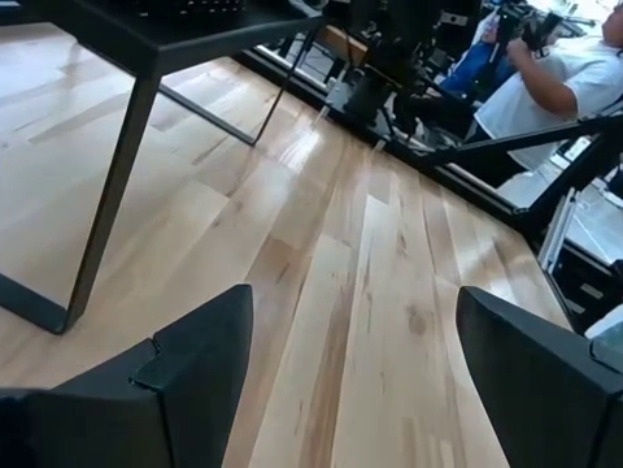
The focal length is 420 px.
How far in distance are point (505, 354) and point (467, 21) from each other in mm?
488

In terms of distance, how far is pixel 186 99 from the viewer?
46.5 centimetres

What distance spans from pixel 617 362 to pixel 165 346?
0.073m

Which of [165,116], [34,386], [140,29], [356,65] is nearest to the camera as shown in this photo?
[140,29]

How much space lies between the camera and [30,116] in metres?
0.317

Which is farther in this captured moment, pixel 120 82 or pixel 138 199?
pixel 120 82

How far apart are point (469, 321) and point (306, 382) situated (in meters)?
0.189

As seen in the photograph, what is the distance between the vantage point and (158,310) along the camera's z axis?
24.8cm

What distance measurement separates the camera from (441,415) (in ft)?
0.986

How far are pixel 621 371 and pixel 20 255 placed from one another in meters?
0.266

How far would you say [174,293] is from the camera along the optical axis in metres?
0.263

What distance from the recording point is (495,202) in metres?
0.746

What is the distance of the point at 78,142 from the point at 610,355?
0.352 meters

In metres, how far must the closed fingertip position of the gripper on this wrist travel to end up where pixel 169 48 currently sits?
0.104

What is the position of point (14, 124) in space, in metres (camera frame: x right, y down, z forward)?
(-0.212, -0.078, 0.301)

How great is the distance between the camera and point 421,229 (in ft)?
1.726

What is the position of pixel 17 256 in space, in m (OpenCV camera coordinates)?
(-0.160, 0.012, 0.228)

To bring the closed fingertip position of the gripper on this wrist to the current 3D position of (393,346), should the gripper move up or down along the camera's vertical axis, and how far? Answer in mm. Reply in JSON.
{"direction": "down", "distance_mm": 69}

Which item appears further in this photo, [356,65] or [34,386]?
[356,65]

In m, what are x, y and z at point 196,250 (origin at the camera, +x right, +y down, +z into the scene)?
(-0.082, 0.012, 0.300)

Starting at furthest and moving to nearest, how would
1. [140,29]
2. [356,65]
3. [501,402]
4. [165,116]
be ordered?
1. [356,65]
2. [165,116]
3. [140,29]
4. [501,402]

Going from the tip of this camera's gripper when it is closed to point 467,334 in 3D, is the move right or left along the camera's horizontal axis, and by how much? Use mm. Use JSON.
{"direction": "right", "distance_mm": 24}

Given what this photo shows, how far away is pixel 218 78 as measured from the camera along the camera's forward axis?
55.8 centimetres

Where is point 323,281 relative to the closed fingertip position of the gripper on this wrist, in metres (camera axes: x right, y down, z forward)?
(-0.001, 0.019, 0.238)

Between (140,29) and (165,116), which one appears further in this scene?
(165,116)

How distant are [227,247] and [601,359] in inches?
10.88

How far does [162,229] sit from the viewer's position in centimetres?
29.8
